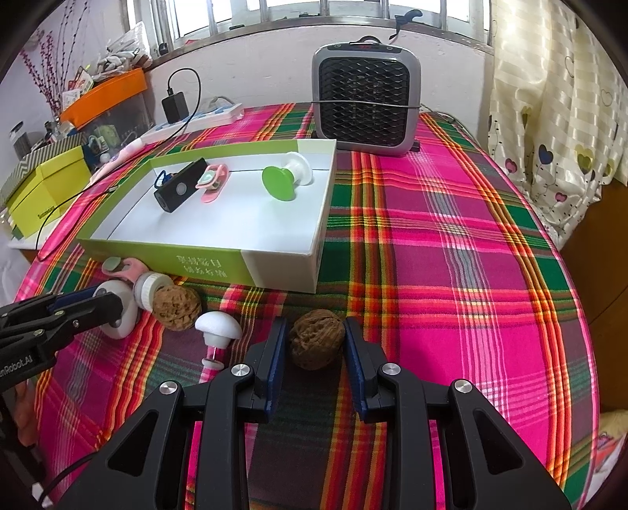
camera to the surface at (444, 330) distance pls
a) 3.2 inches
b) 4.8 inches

b)

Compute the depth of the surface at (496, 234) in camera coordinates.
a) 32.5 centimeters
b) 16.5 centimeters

b)

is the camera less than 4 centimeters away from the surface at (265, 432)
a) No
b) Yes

a)

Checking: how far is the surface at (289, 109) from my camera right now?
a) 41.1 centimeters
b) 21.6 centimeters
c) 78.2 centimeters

a)

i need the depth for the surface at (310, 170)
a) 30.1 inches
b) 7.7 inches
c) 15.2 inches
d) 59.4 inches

b)

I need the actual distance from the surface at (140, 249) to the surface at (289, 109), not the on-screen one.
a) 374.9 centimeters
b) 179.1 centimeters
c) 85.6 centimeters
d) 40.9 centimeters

d)

